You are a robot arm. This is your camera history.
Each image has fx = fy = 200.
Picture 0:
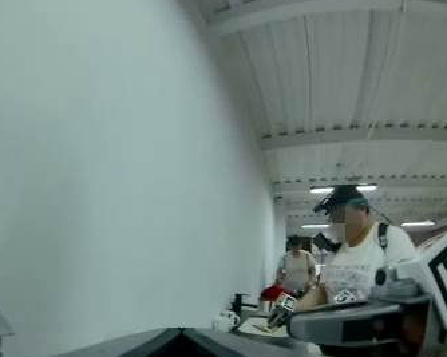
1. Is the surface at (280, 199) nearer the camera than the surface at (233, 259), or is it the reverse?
the surface at (233, 259)
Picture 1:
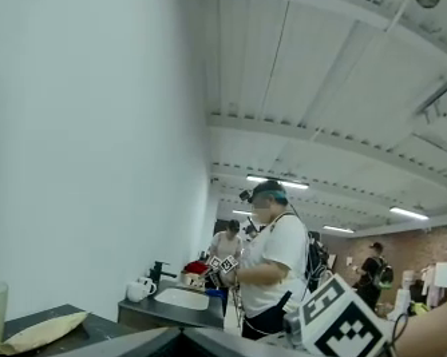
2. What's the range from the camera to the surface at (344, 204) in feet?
13.9ft
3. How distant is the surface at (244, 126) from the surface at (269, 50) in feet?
3.6ft
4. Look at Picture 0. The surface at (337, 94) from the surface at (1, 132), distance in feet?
8.7ft
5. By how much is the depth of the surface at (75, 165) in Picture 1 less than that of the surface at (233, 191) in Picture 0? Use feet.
3.0ft
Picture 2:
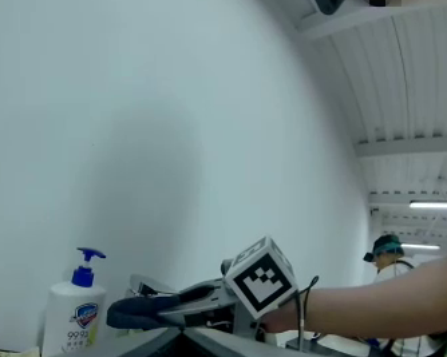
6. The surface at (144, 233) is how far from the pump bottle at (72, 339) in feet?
0.8ft
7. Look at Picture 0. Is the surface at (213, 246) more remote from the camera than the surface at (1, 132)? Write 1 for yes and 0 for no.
1
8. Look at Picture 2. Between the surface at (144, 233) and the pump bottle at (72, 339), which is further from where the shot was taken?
the surface at (144, 233)
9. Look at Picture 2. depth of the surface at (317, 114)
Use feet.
4.4ft
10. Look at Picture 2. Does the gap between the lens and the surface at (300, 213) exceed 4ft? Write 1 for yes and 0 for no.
0
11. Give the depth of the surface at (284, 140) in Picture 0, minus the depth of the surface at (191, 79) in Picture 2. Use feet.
7.5ft
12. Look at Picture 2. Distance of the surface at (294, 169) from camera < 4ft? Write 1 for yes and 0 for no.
1
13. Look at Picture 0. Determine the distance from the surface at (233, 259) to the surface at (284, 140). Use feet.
6.7ft
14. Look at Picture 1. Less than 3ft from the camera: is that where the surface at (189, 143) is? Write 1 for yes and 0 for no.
0
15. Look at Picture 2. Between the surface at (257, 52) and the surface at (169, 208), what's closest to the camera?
the surface at (169, 208)
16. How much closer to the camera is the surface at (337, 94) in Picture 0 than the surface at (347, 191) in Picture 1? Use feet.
6.3ft
